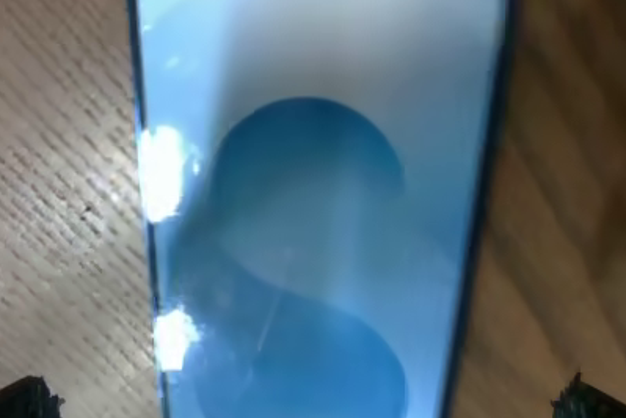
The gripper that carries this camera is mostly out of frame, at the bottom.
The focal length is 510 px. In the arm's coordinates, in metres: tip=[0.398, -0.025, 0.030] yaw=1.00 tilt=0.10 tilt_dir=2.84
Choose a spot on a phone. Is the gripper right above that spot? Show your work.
Phone: at (323, 55)
Where the gripper would land: (308, 323)
Offset right in the picture ≈ 0.003 m
Offset up in the picture ≈ 0.062 m
Picture right, in the arm's axes = (cos(yaw), sin(yaw)) = (cos(1.00), sin(1.00)) = (0.540, 0.841)
Picture up, in the arm's axes = (-sin(yaw), cos(yaw)) = (-0.841, 0.540)
Move = offset right × picture right + offset up × picture up = 0.003 × (0.540, 0.841) + 0.062 × (-0.841, 0.540) = (-0.051, 0.036) m
Target = tip + move = (0.398, -0.025) + (-0.051, 0.036) = (0.347, 0.011) m
Distance to move = √((-0.051)² + 0.036²) = 0.062 m
Lined up (within 0.02 m)? 0.062 ≥ 0.02, so no
